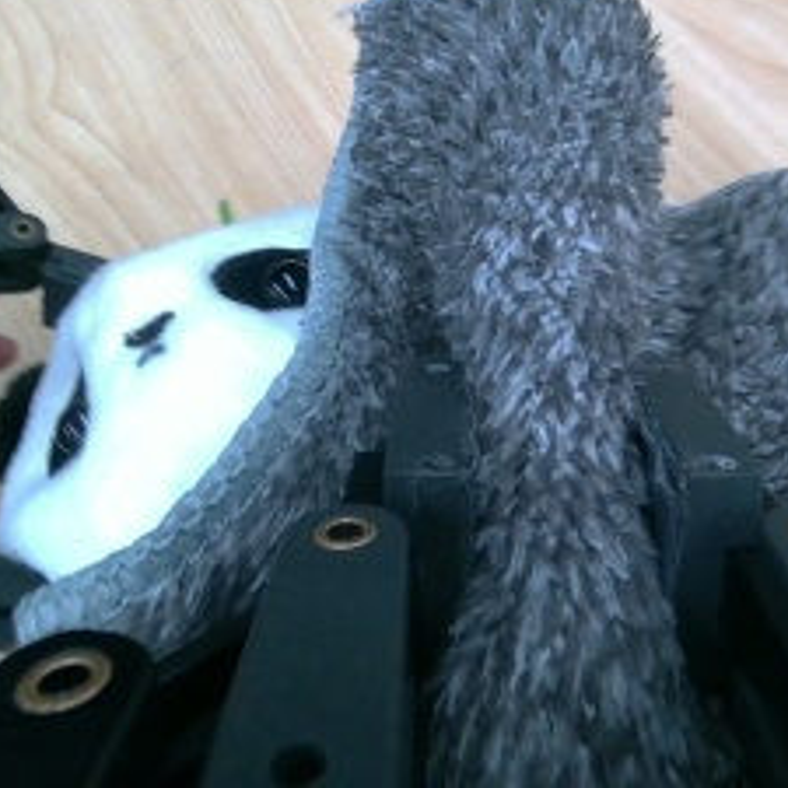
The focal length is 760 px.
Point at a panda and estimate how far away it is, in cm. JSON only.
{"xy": [117, 422], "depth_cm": 12.6}
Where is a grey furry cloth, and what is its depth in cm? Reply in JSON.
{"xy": [502, 243], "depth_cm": 9.7}
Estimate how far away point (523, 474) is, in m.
0.082
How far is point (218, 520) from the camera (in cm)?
8.7
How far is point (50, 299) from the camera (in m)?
0.175
